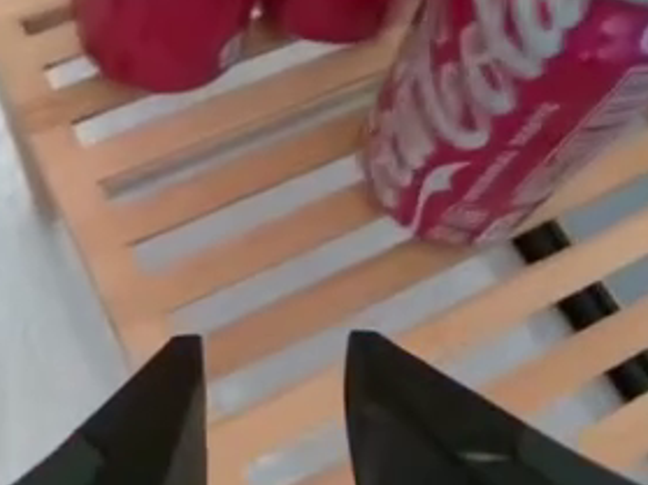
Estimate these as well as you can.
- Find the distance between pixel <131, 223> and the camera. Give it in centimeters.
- 25.1 cm
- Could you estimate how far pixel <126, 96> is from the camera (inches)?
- 10.6 in
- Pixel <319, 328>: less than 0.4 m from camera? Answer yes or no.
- Yes
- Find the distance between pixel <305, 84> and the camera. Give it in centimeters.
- 28.9 cm
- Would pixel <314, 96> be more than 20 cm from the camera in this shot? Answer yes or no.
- Yes
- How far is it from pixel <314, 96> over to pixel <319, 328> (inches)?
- 3.6 in
